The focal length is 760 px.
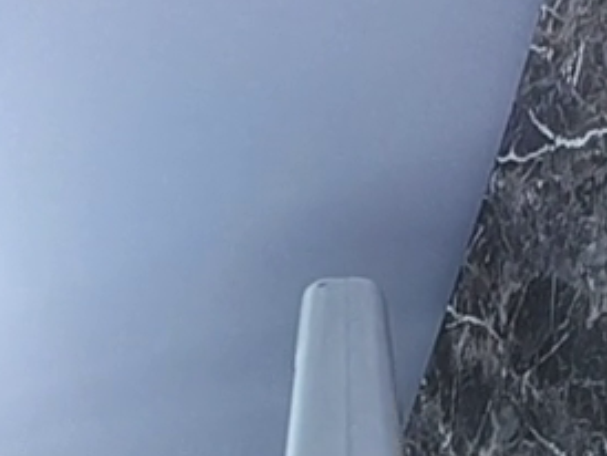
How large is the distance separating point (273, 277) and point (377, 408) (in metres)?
0.69

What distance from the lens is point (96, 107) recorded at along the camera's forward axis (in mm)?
754

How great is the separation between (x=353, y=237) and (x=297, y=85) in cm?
16.9

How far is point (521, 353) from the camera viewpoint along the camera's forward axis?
56.9 cm

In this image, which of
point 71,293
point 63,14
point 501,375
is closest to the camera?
point 501,375

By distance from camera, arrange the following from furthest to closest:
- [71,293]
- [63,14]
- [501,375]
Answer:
[71,293] → [63,14] → [501,375]

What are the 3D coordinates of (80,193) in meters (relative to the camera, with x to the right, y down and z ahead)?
(-0.231, -0.038, 0.769)

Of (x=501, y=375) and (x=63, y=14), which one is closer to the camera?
(x=501, y=375)

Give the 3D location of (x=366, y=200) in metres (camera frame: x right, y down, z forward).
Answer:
(0.065, -0.029, 0.788)

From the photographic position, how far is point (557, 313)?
0.53 meters

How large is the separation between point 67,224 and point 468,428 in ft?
1.49

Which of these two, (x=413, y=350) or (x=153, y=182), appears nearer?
(x=153, y=182)

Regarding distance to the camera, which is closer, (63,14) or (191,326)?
(63,14)

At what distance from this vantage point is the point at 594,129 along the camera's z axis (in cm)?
54.4

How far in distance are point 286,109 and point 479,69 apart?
204 millimetres

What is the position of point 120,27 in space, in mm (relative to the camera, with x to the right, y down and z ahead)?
(-185, -205, 742)

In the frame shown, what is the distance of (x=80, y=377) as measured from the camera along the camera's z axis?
2.640 feet

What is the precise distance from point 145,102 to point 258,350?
0.29 meters

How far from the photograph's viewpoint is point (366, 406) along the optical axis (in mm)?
105

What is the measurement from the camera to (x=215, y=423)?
82.5 cm

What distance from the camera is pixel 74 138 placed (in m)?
0.76

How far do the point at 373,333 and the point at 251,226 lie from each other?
0.66 m

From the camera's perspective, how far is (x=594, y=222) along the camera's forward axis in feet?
1.67
